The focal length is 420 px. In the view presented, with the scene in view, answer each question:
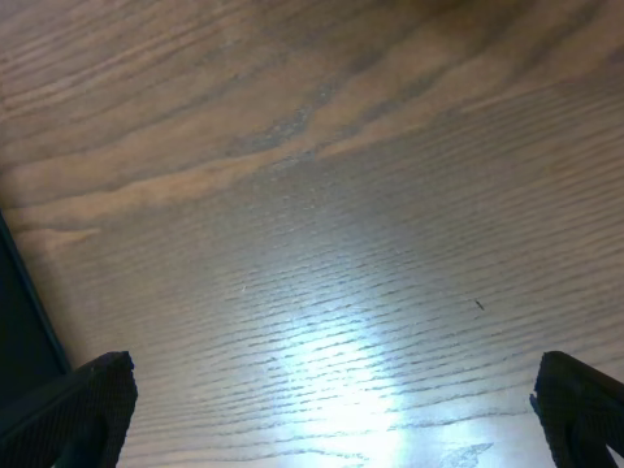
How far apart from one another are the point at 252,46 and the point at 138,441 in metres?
0.26

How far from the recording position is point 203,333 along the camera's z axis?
258 mm

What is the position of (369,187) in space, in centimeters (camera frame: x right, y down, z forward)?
(3.0, -2.4, 21.9)

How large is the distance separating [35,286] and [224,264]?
0.430ft

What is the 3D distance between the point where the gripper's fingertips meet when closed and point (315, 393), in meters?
0.17

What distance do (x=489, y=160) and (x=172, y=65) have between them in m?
0.17

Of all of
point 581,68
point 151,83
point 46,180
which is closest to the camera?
point 581,68

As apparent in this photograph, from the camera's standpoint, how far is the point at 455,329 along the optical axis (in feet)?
0.74

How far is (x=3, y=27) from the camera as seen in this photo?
0.798 ft

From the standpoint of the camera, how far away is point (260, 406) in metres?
0.26

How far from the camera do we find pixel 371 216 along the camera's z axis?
0.22 metres

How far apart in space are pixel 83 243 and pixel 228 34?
151mm

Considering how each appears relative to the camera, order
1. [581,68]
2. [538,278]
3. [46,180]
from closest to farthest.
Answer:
1. [581,68]
2. [538,278]
3. [46,180]

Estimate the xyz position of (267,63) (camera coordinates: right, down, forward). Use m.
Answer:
(-0.023, -0.088, 0.216)

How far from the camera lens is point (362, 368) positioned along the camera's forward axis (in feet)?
0.79

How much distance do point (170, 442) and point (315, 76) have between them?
24.6 cm

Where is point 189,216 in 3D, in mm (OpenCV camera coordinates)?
(-70, -10, 244)

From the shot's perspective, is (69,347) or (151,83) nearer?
(151,83)

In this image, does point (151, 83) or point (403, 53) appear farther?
point (151, 83)

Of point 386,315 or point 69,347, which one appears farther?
point 69,347

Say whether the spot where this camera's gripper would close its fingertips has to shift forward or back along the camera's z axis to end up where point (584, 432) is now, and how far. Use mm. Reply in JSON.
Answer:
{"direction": "back", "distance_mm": 18}

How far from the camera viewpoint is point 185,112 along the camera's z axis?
0.23 metres

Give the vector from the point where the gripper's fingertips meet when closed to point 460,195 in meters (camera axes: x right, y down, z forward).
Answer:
(0.071, -0.054, 0.115)

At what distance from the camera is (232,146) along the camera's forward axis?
0.23 m

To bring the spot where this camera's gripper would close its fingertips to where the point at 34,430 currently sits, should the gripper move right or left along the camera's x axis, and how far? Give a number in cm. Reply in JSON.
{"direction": "left", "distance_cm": 4.8}

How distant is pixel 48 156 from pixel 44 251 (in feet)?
0.20

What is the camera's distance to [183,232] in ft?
0.81
